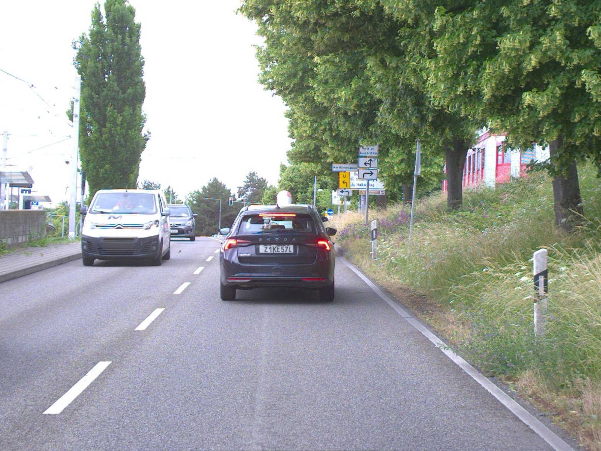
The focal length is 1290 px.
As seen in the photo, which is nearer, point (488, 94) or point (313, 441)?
point (313, 441)

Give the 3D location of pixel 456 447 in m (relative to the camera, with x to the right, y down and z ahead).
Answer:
(0.99, 1.40, 8.15)

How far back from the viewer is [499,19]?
1582 centimetres

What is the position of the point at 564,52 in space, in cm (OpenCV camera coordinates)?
(306, -199, 1493)

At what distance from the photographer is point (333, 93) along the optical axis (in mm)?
33094

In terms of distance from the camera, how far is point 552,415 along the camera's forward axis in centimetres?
934

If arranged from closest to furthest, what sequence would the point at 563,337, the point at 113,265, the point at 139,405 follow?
1. the point at 139,405
2. the point at 563,337
3. the point at 113,265

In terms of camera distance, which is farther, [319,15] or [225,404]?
[319,15]

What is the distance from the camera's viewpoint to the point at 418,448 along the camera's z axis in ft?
27.0

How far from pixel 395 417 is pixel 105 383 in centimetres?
277

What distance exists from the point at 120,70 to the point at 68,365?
171ft

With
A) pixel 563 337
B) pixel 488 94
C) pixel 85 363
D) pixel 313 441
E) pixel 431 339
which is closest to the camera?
pixel 313 441

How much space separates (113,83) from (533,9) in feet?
161

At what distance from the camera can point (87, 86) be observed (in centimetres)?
5953

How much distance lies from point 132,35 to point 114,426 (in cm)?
5595

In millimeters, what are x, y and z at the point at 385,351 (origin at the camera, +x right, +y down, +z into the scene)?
(888, 1314, 13453)

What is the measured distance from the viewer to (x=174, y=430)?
8.69 meters

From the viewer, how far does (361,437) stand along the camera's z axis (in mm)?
8449

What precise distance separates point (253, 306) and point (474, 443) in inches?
427

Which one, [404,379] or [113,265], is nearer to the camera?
[404,379]

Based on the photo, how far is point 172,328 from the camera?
1560cm

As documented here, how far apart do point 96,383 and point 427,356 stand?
3.75m

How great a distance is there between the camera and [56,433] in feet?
28.0
